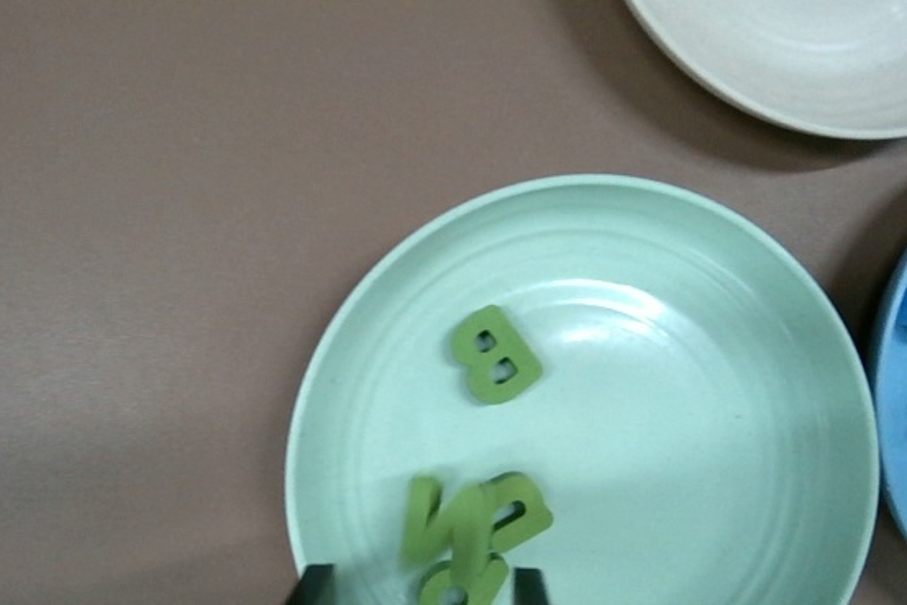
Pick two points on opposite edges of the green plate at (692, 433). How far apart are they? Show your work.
Real span ≈ 19.4 cm
Edges: (288, 517), (869, 395)
Span in pixels = sqrt((869 - 288)^2 + (517 - 395)^2) = 594 px
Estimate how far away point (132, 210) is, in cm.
21.5
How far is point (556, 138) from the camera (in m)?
0.229
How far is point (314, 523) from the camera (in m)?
0.204
